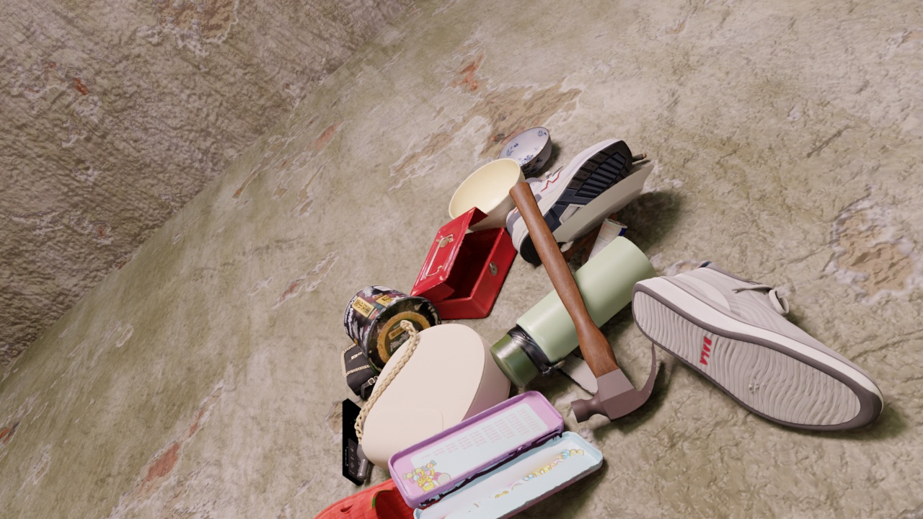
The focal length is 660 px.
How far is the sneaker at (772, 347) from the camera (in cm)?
68.3
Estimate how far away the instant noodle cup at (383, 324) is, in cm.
106.0
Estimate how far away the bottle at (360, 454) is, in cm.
98.7
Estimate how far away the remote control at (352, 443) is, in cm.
101.4
